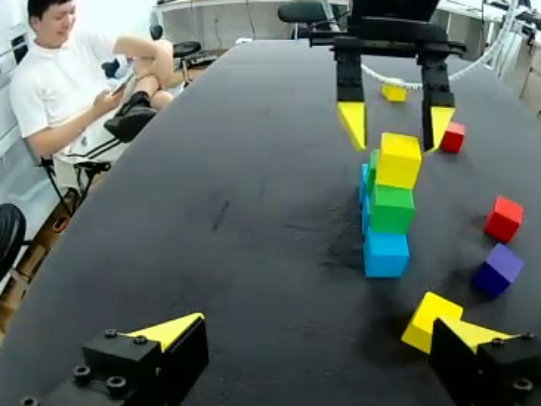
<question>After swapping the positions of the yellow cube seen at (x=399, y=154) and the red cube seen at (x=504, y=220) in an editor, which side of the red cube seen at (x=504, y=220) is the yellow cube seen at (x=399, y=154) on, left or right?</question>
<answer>Right</answer>
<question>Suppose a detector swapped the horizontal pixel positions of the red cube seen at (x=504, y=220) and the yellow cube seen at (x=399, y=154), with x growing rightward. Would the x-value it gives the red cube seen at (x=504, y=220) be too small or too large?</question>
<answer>Too small</answer>
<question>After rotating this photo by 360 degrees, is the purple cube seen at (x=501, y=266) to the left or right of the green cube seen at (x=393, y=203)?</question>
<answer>Right</answer>
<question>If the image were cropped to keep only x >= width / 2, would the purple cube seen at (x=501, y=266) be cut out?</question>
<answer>No</answer>
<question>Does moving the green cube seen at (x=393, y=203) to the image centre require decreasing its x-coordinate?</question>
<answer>Yes</answer>
